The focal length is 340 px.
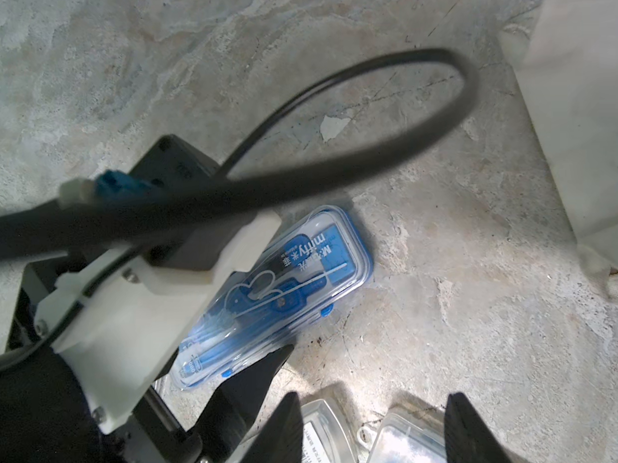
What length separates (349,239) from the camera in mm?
208

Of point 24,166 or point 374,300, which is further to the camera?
point 24,166

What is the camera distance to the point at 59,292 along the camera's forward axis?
0.471ft

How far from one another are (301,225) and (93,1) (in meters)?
0.264

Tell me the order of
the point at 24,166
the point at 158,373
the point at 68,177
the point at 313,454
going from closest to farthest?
the point at 158,373, the point at 313,454, the point at 68,177, the point at 24,166

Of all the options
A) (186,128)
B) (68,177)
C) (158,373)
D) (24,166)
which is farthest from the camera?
(24,166)

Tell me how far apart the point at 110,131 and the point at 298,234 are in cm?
18.6

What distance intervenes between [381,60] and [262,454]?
0.199 m

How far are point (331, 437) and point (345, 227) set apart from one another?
0.119 metres

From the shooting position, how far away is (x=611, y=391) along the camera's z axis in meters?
0.148

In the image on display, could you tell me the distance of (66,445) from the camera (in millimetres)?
135

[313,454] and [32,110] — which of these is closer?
[313,454]

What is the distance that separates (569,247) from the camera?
15.5 centimetres

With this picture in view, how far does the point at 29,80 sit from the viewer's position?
345mm

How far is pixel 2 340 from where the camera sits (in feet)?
1.161

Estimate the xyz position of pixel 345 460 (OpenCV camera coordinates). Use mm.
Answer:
(24, 128, 205)

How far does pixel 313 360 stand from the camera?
21.7 cm

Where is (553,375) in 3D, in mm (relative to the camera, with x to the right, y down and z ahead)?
(128, 71, 159)

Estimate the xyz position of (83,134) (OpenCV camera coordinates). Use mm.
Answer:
(-181, -75, 312)

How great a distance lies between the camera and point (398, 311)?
0.639ft

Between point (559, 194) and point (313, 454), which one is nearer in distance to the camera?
point (559, 194)

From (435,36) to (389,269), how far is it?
5.23 inches

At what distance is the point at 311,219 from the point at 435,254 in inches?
3.17
